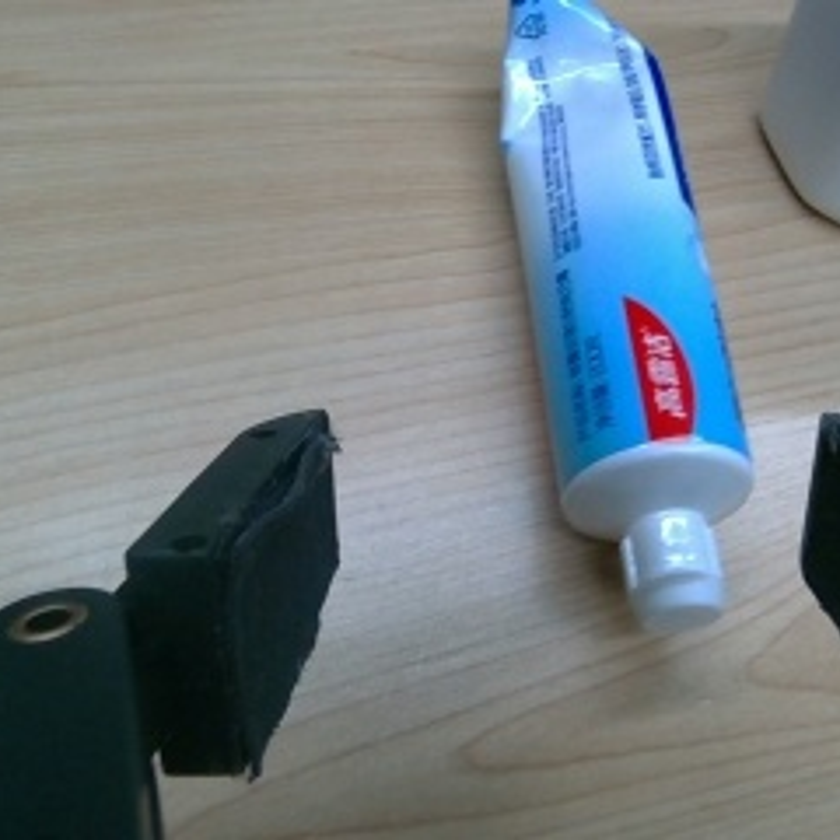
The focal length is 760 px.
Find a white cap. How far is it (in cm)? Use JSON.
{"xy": [673, 572], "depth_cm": 13.5}
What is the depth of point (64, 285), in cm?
19.0
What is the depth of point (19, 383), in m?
0.173
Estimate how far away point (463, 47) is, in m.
0.264
